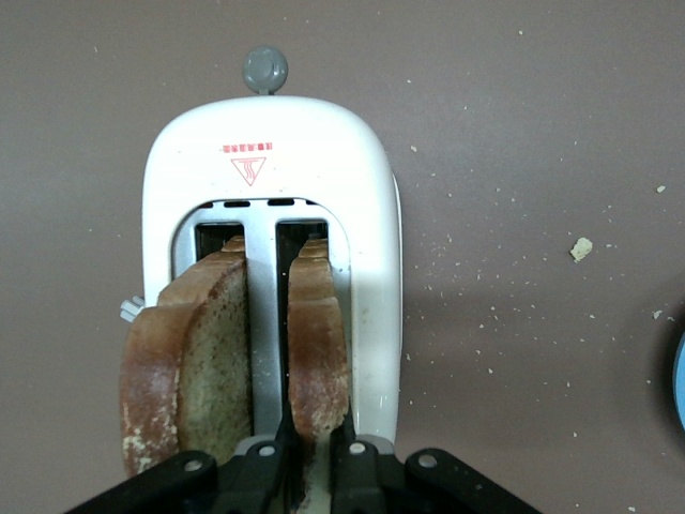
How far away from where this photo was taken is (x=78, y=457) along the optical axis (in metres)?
0.40

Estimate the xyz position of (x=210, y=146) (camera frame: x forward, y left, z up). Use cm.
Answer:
(19.6, 6.4, 5.5)

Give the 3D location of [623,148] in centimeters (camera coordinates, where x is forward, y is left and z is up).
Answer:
(32.5, -22.0, 9.0)

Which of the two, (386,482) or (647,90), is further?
(647,90)

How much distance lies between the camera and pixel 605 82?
322mm

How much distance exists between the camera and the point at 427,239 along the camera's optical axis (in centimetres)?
34.8

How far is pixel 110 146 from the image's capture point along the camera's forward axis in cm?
37.2

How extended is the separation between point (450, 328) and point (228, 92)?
0.28 meters

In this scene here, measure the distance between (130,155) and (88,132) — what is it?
0.05 metres

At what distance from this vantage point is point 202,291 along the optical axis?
0.535ft

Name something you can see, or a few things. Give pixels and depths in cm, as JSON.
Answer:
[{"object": "toaster", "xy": [268, 162], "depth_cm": 19.4}]

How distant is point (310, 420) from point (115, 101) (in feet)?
1.20

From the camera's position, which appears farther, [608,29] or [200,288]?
[608,29]

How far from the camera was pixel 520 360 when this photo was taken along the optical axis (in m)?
0.35

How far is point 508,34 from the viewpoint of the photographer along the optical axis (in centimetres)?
32.7

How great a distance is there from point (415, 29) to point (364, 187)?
21.4cm

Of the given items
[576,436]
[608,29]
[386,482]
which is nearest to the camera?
[386,482]

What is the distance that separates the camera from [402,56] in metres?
0.34
